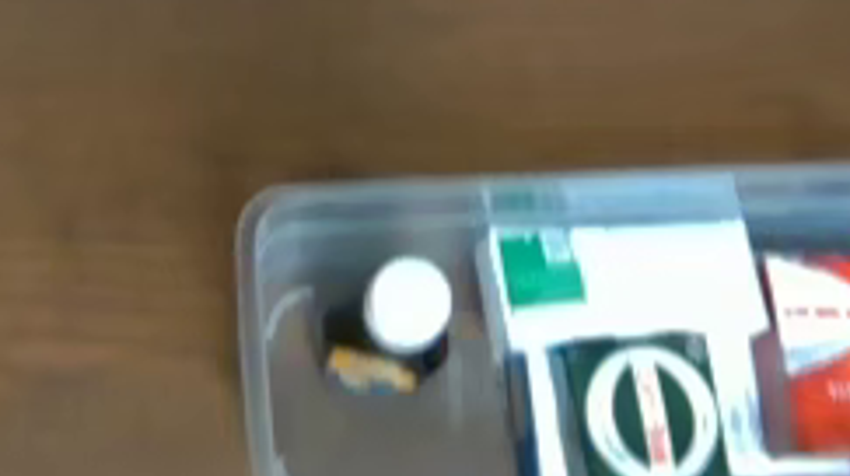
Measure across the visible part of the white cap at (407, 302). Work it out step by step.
Real span ≈ 3.5 cm
Opposite edges: (407, 257), (407, 351)
Span in pixels = 351 − 257 = 94 px
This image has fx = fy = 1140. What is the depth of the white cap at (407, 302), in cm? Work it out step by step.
Depth = focal length × real span / span in pixels = 1140 × 3.5 / 94 = 42.4 cm
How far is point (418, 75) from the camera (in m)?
0.58
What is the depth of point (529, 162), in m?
0.57
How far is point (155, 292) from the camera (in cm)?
52.7
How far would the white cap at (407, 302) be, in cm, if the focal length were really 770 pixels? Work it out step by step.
Depth = focal length × real span / span in pixels = 770 × 3.5 / 94 = 28.7 cm
